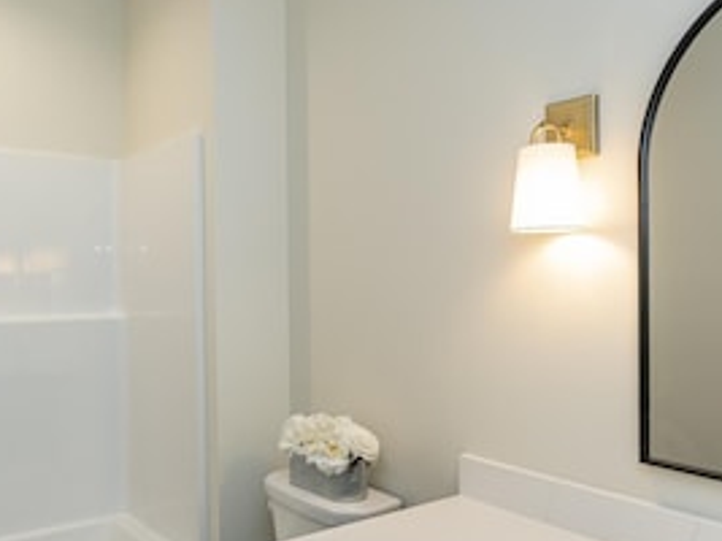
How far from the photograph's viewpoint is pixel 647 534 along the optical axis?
4.71 ft

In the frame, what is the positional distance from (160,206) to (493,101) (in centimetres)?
137

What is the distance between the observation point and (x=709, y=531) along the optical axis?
1338 millimetres

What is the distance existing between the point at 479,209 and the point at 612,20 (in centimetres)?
51

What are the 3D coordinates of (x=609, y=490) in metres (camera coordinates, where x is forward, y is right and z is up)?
(1.53, 0.50, -0.45)

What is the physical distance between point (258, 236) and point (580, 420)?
1247mm

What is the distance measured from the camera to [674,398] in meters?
1.42

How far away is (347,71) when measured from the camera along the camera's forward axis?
2.25 m

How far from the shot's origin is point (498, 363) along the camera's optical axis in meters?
1.77

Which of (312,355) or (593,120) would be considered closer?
(593,120)

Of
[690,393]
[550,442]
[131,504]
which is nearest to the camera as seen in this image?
[690,393]

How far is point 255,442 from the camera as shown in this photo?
2.42 metres

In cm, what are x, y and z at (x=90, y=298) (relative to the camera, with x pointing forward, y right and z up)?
(298, -107, -11)

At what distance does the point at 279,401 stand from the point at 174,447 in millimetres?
406

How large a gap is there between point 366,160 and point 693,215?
3.27 ft

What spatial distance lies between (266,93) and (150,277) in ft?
2.64

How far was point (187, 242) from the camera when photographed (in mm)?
2469

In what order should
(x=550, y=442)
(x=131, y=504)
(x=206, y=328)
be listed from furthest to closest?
(x=131, y=504)
(x=206, y=328)
(x=550, y=442)

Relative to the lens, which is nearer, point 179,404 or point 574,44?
point 574,44

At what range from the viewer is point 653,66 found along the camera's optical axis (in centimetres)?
146

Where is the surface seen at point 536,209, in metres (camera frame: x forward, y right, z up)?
(1.52, 0.35, 0.12)

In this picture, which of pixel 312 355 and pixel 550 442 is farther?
pixel 312 355

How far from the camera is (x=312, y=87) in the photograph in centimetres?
239
